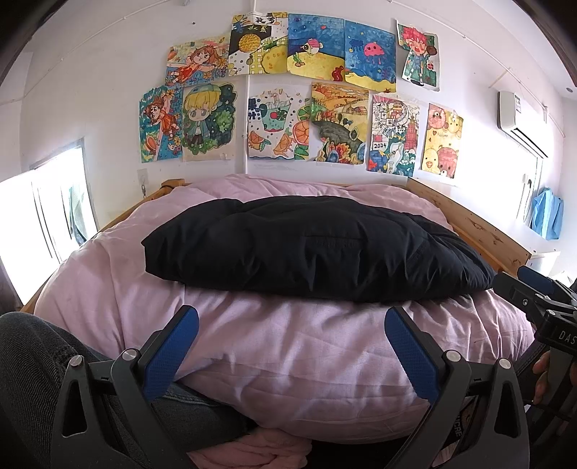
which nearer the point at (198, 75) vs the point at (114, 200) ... point at (198, 75)
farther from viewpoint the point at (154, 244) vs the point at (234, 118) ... point at (234, 118)
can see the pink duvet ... yes
